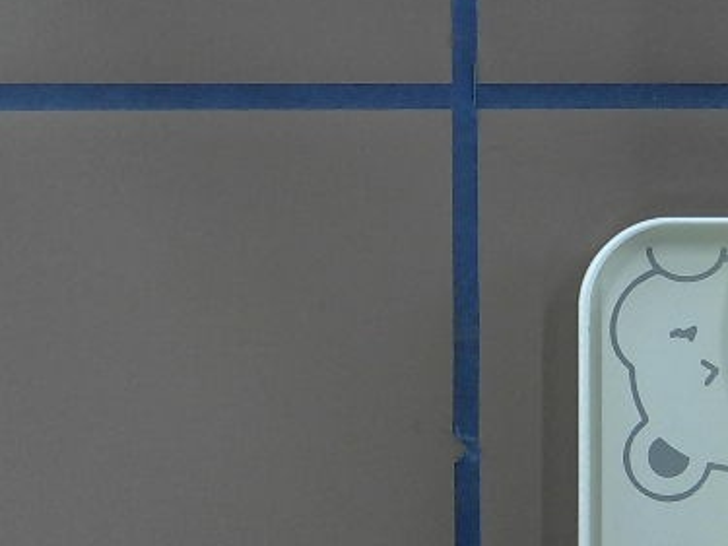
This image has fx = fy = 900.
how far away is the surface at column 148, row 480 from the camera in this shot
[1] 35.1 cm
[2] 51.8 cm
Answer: 1
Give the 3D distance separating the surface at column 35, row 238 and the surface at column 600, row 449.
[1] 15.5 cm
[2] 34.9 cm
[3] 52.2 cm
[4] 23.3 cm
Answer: 4
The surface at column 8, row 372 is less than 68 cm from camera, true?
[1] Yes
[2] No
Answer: 1
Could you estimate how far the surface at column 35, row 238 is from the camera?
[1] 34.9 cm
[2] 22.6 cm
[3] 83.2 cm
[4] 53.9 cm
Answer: 1
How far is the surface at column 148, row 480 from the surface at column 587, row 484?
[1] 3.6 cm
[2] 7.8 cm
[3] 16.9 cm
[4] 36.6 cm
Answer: 3
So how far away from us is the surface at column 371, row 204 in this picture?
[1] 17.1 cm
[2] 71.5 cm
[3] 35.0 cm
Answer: 3
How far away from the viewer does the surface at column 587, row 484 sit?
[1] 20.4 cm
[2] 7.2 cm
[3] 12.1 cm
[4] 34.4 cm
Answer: 4
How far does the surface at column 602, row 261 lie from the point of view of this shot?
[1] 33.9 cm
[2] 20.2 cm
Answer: 1
